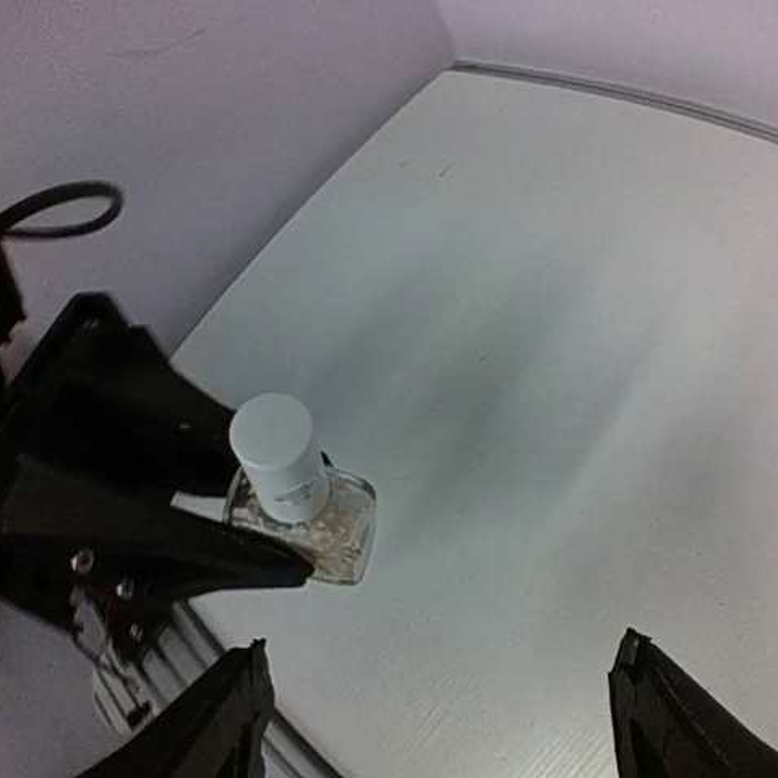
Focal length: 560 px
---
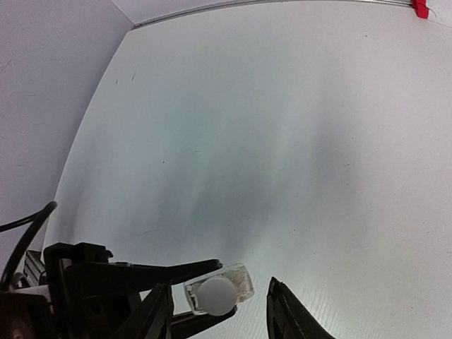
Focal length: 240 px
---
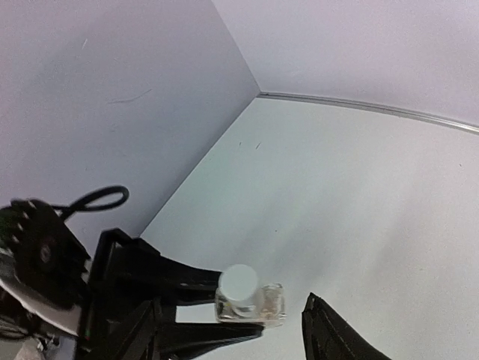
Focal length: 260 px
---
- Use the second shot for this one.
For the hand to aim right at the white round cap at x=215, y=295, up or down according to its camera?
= down
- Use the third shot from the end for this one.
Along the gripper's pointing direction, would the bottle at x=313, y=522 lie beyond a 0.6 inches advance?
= yes
